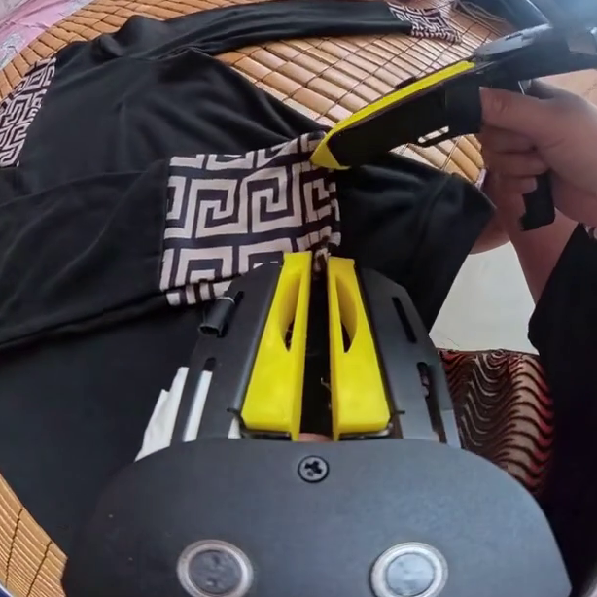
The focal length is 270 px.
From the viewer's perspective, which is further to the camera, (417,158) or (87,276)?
(417,158)

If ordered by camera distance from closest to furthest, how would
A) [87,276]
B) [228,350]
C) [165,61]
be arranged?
[228,350] → [87,276] → [165,61]

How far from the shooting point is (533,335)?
0.23 metres

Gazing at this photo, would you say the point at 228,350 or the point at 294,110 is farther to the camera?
the point at 294,110

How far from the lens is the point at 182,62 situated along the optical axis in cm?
21.1

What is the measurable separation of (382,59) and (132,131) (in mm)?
304

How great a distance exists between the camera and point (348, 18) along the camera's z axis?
0.25 meters

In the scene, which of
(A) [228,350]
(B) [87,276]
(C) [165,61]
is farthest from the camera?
(C) [165,61]

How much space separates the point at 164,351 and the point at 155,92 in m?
0.25

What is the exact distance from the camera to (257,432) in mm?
66

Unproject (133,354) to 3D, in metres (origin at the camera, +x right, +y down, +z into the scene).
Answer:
(-0.114, 0.042, 0.172)

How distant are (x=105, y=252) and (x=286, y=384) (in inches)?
7.05

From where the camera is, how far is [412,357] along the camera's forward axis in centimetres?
7.6

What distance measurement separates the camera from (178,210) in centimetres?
17.9

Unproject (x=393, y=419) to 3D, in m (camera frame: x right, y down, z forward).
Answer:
(0.023, 0.032, 0.064)

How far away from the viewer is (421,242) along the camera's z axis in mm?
185

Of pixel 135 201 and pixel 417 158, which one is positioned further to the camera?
pixel 417 158

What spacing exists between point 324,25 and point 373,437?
424 millimetres

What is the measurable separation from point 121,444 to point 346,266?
0.646 ft

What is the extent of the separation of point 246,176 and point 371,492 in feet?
0.64

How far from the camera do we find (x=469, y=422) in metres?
0.26

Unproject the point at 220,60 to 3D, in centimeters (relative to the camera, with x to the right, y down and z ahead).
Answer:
(-9.0, -24.1, 20.9)

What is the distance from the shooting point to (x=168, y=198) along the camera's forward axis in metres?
0.18
